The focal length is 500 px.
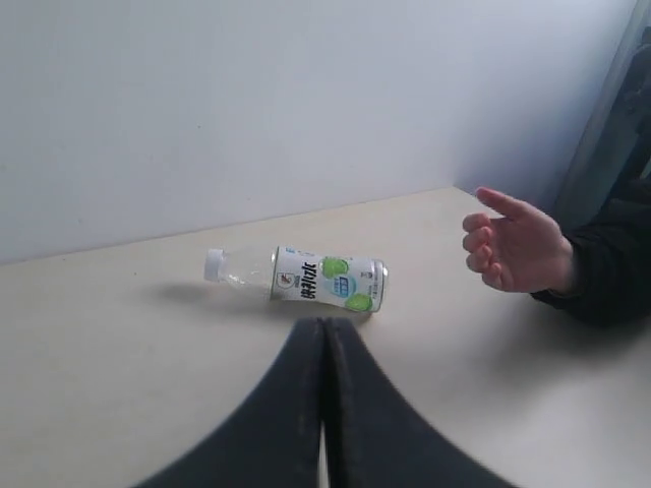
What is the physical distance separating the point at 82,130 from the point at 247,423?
60.4 centimetres

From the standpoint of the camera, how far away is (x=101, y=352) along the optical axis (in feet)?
1.669

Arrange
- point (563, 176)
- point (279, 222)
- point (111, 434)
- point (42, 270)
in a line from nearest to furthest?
point (111, 434)
point (42, 270)
point (279, 222)
point (563, 176)

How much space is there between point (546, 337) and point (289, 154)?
1.483 ft

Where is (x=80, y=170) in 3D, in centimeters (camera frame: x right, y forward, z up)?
(-29.6, 61.6, 6.3)

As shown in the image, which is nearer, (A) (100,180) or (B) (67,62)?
(B) (67,62)

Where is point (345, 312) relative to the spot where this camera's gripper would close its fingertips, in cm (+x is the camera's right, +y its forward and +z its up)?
(2.6, 51.9, -8.5)

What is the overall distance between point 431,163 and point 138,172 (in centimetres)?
58.7

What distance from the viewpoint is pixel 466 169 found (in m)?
1.100

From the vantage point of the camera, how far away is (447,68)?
898mm

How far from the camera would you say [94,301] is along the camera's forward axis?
579 millimetres

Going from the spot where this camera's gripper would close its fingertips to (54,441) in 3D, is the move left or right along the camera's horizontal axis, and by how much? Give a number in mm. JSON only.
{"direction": "left", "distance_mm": 221}

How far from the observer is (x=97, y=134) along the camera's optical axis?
608 millimetres

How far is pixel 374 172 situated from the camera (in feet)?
3.064

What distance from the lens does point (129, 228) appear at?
2.282ft

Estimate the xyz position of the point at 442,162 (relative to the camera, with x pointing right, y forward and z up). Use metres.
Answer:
(0.248, 1.038, 0.123)

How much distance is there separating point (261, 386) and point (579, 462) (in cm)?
51.3

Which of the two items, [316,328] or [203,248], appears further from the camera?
[203,248]

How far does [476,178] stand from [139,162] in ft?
2.509

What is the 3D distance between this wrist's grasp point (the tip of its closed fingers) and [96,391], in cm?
42.2

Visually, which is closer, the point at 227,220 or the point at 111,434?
the point at 111,434

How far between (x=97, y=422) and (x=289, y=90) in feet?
1.619

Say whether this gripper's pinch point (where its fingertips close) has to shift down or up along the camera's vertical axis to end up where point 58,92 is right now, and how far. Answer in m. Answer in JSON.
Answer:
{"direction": "up", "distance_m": 0.176}

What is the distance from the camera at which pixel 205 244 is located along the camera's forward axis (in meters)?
0.738

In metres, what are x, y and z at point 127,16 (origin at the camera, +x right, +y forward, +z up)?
(-0.218, 0.564, 0.229)

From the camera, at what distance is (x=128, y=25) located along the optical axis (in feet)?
1.870

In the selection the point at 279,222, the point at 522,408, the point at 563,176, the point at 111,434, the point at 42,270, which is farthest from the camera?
the point at 563,176
